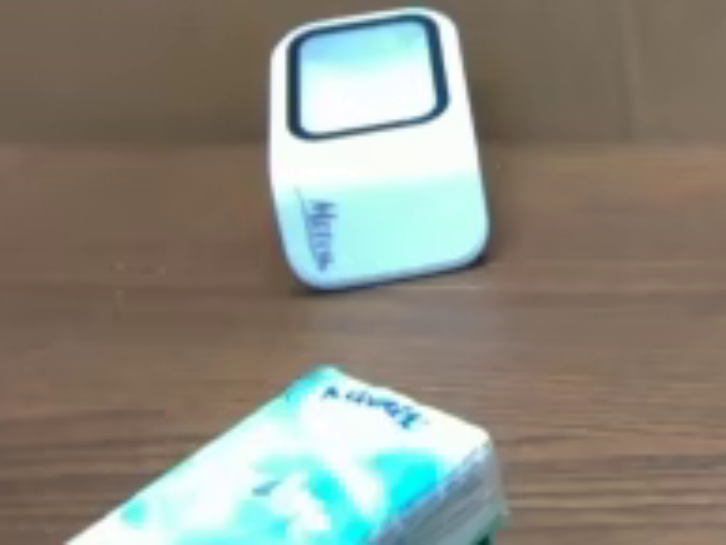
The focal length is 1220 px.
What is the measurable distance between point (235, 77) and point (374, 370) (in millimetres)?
297

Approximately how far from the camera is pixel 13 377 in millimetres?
551

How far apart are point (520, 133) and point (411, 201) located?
159 mm

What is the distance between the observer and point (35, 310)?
0.60 meters

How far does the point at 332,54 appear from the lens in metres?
0.58

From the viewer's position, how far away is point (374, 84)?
563mm

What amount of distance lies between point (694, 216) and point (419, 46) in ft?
0.50

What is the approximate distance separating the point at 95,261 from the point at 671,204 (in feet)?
0.93

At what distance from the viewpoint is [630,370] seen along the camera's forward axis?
1.486 ft

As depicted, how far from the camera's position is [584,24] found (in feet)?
2.04

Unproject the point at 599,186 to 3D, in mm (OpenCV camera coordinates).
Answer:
(118, -43, 599)

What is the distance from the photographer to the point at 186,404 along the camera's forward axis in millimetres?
502

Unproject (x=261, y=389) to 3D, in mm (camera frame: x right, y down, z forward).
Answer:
(-36, 44, 498)

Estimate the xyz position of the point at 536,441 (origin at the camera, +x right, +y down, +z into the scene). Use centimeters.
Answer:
(6.1, 5.9, 42.7)

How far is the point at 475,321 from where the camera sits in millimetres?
509

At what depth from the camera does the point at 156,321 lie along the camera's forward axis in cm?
56.9
